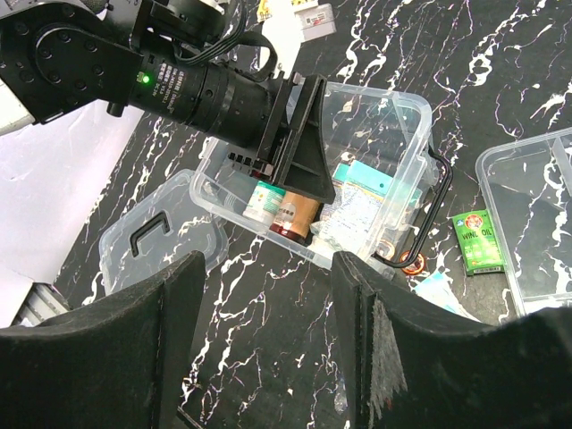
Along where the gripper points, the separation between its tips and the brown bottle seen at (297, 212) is eighteen centimetres.
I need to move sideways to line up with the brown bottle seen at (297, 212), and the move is two centimetres to the right.
